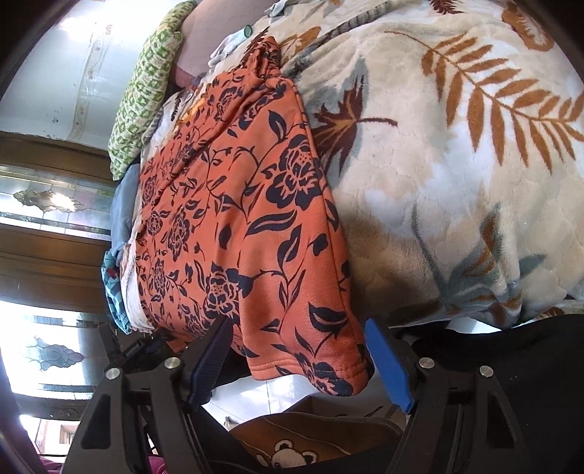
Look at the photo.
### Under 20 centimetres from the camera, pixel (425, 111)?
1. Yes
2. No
1.

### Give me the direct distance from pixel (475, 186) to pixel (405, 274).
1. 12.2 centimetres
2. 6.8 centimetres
2.

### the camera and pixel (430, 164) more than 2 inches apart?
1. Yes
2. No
1.

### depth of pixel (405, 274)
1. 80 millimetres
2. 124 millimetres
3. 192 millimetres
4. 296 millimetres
2.

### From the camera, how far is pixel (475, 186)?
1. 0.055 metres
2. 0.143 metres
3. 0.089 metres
3.

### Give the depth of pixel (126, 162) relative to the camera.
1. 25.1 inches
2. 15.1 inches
1.

